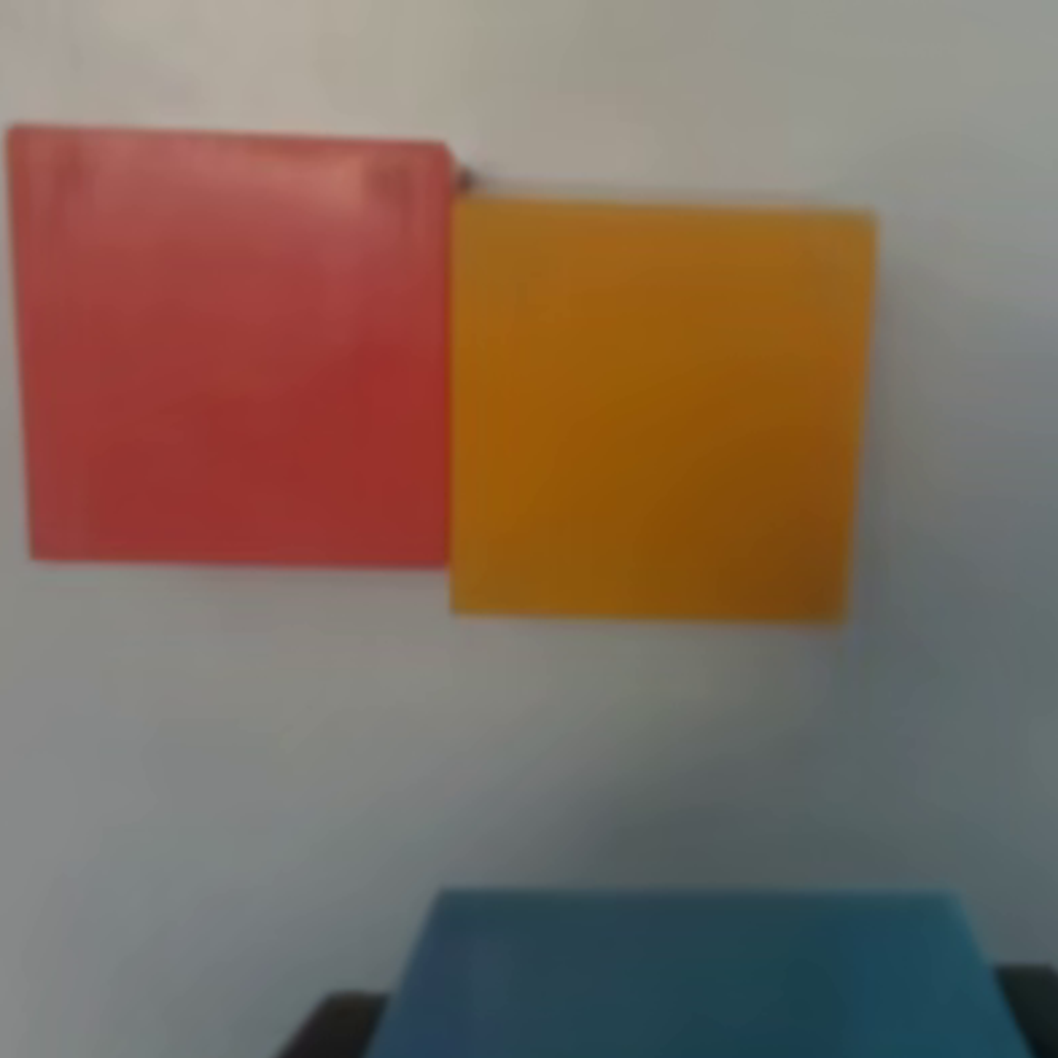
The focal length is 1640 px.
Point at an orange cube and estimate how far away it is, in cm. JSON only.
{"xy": [663, 410], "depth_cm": 15.7}
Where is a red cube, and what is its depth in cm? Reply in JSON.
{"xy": [235, 348], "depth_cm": 15.5}
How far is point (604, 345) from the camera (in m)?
0.155
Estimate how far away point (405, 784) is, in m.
0.203
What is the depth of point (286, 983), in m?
0.209
